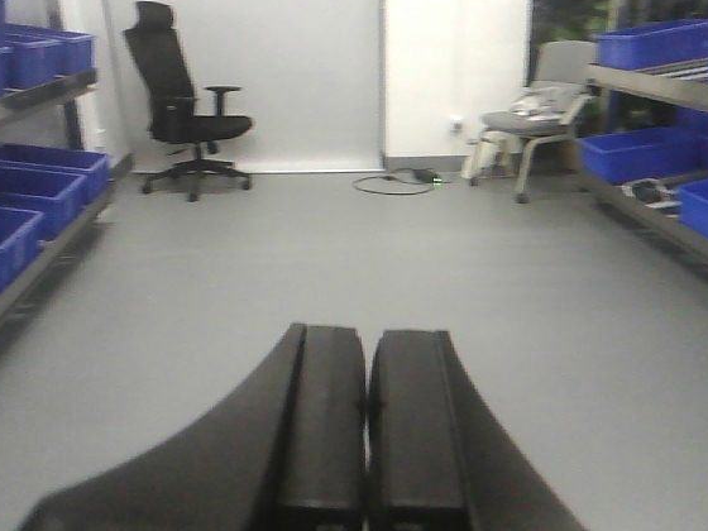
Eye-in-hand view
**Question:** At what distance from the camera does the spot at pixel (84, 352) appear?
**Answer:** about 2.01 m

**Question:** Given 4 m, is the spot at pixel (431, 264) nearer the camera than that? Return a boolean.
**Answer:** true

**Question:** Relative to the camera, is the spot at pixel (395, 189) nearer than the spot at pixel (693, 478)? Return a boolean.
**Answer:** false

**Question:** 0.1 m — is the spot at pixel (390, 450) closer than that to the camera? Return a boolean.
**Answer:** true

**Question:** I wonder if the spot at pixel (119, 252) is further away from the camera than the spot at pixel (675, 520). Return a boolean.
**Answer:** true

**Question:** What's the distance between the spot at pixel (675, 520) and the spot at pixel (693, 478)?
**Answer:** about 0.16 m

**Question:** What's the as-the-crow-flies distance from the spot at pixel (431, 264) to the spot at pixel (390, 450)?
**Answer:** about 2.62 m

